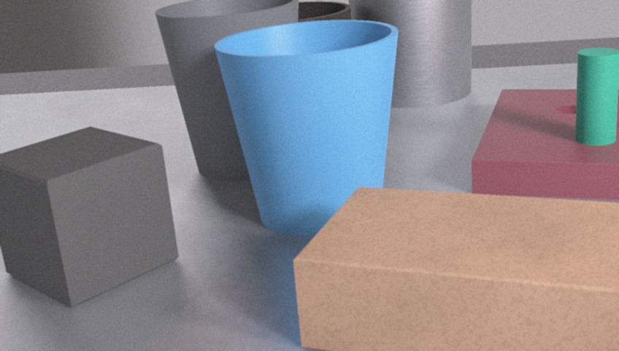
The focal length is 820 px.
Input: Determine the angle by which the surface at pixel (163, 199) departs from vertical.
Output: Around 0°
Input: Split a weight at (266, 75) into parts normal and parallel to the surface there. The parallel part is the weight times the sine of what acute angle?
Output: Around 82°
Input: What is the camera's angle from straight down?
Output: Around 70°
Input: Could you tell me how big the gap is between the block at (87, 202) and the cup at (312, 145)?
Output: Around 42 mm
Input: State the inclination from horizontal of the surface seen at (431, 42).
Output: Around 89°
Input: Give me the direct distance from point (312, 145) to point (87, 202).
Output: Around 103 mm
